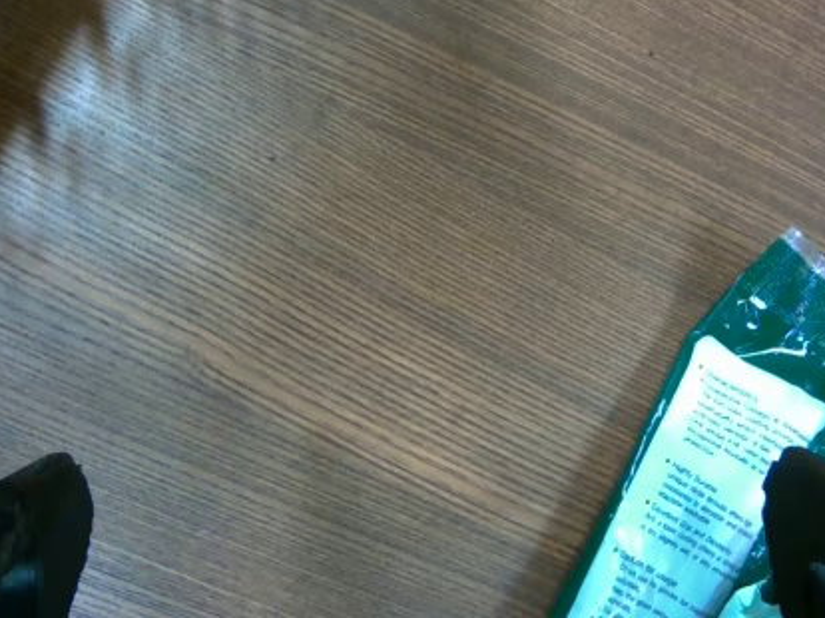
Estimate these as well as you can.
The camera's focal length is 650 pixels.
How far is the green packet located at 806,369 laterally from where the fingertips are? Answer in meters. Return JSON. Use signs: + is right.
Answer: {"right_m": 0.133}
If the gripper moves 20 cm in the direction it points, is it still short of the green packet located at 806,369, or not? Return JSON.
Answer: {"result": false}
